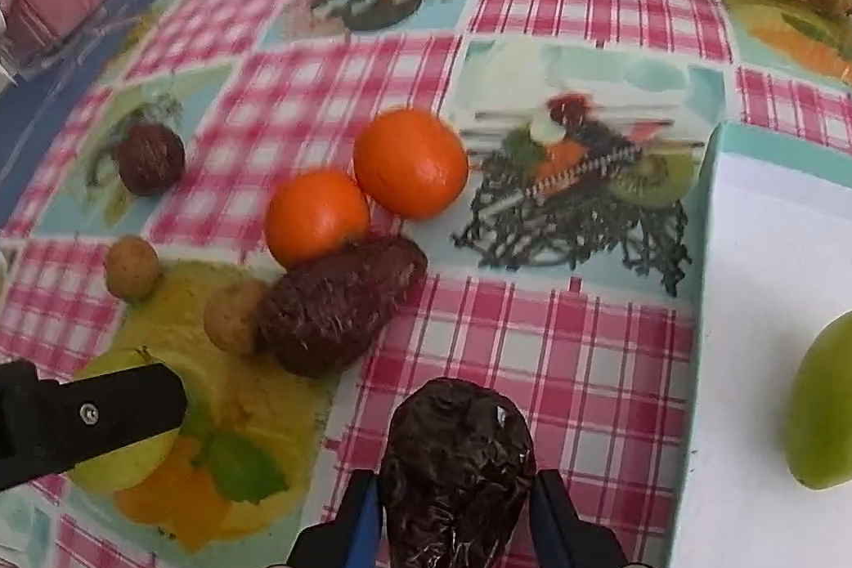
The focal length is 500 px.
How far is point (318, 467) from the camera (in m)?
0.149
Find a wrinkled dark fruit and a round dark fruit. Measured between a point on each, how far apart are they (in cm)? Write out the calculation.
Wrinkled dark fruit: pixel (457, 488), depth ≈ 10.3 cm
Round dark fruit: pixel (151, 158), depth ≈ 18.0 cm
Difference across the image ≈ 17.6 cm
Depth difference = 18.0 − 10.3 = 7.7 cm
Straight-line distance = √(difference across the image² + depth difference²) = √(17.6² + 7.7²) = 19.2 cm
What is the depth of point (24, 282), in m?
0.208
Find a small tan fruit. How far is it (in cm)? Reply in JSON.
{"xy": [231, 317], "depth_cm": 14.9}
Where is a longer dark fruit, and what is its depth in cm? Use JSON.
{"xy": [338, 304], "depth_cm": 13.6}
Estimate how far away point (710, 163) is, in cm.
12.9
